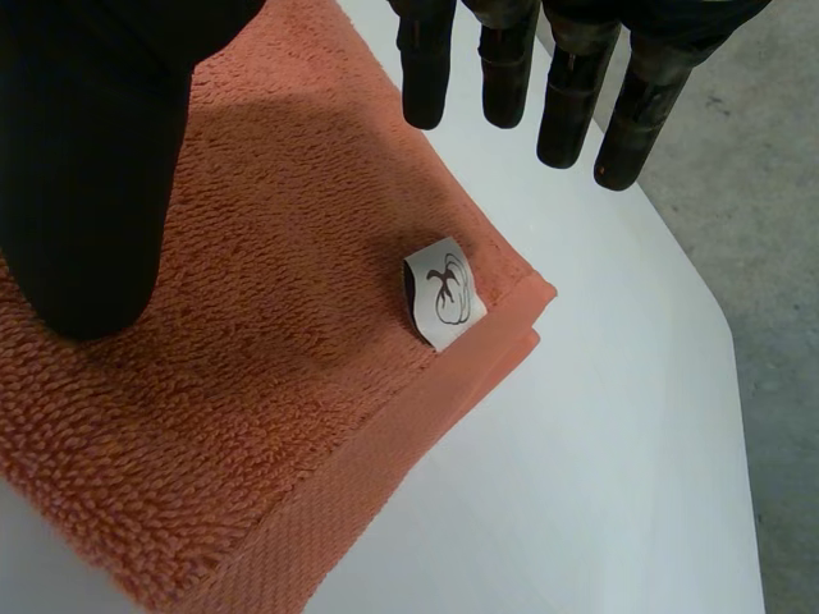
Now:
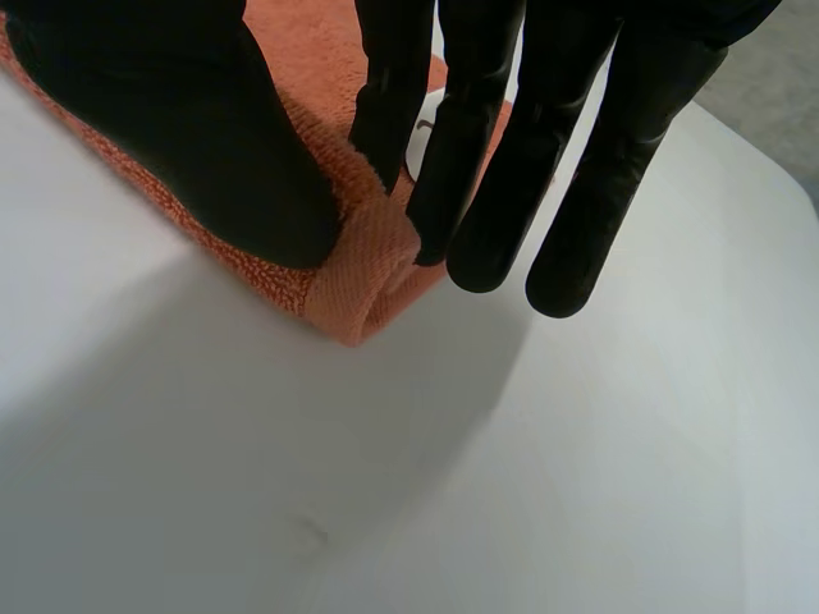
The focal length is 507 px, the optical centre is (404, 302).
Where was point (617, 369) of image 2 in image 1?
[551, 575]
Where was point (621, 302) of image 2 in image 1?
[567, 481]
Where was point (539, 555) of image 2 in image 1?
out of view
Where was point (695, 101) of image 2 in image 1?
[661, 217]
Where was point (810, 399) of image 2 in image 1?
[705, 589]
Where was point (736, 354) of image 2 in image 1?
[654, 540]
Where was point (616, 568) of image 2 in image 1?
out of view
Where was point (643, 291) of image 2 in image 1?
[588, 464]
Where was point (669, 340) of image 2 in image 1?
[602, 529]
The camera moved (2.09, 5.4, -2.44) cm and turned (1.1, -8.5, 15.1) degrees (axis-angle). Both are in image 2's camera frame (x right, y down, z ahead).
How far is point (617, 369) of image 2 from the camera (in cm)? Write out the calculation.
In image 1: (551, 575)
Lens distortion: small
With the camera's turn undone = (551, 575) rotated by (-1.1, 8.5, -15.1) degrees = (713, 545)
Shift in y = 545 - 369 = 176 px
Pixels from centre = 545 - 302 = 243 px
Depth = (focal length * move down - pixels from centre * move ahead) / shift = (507 * 5.4 - 243 * (-2.44)) / 176 = (2737.8 - (-592.92)) / 176 = 3330.72 / 176 = 18.9 cm
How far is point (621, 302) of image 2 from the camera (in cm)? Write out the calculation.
In image 1: (567, 481)
Lens distortion: small
With the camera's turn undone = (567, 481) rotated by (-1.1, 8.5, -15.1) degrees = (702, 442)
Shift in y = 442 - 302 = 140 px
Pixels from centre = 442 - 302 = 140 px
Depth = (focal length * move down - pixels from centre * move ahead) / shift = (507 * 5.4 - 140 * (-2.44)) / 140 = (2737.8 - (-341.6)) / 140 = 3079.4 / 140 = 22.0 cm
